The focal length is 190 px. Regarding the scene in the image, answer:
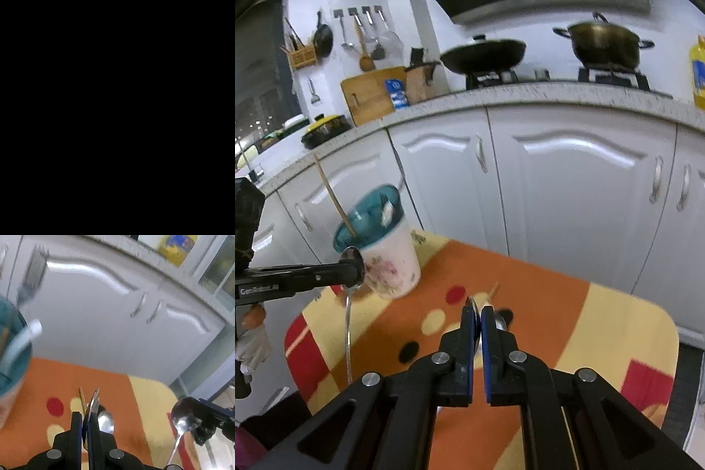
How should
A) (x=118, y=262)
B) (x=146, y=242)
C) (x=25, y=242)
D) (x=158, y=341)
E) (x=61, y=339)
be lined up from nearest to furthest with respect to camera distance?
(x=25, y=242) → (x=118, y=262) → (x=61, y=339) → (x=158, y=341) → (x=146, y=242)

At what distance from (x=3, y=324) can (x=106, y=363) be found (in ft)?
2.050

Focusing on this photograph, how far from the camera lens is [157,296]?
2.028 feet

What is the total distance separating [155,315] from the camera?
2.200ft

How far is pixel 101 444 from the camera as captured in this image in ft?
0.276

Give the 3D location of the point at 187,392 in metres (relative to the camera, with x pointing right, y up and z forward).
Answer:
(0.404, -0.213, 0.981)

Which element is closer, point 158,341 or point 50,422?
point 50,422

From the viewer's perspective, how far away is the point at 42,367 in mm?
315

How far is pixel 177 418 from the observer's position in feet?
0.664

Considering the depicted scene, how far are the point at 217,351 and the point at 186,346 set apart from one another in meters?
0.207

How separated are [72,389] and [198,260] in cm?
122.5

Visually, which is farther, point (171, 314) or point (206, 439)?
point (206, 439)

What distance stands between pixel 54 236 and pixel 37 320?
0.281m

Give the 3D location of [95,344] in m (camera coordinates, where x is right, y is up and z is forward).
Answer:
(-0.084, 0.032, 0.700)

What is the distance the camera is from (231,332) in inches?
32.51

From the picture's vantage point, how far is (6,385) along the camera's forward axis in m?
0.134

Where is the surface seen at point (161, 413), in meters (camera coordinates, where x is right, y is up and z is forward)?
(0.103, -0.133, 0.396)

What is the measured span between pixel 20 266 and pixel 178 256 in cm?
86.7

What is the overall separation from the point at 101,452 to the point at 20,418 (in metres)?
0.202

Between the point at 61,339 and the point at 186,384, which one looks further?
the point at 186,384

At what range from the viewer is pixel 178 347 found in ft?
2.721

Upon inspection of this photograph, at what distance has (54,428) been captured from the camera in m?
0.243

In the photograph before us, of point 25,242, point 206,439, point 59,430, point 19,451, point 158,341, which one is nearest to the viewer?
point 19,451
